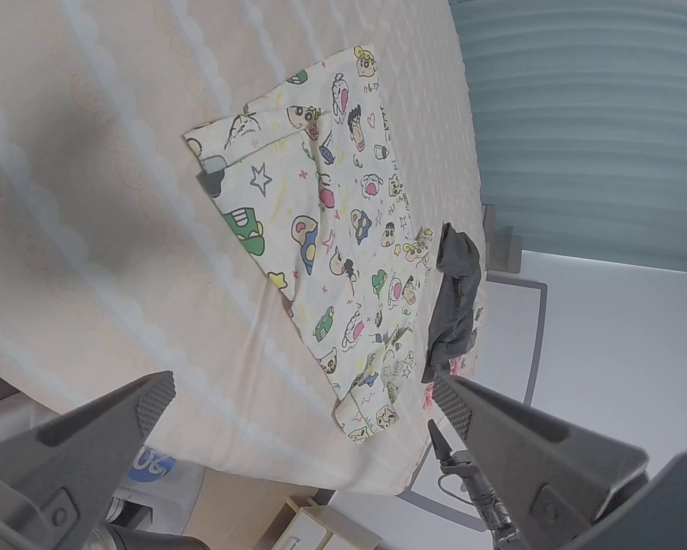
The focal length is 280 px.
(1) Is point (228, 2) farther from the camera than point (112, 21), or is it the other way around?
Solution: As for point (228, 2) and point (112, 21), the farther away is point (228, 2).
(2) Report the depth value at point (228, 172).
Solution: Point (228, 172) sits 17.9 cm from the camera.
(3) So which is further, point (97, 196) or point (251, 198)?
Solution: Of point (97, 196) and point (251, 198), the one sitting further away is point (251, 198).
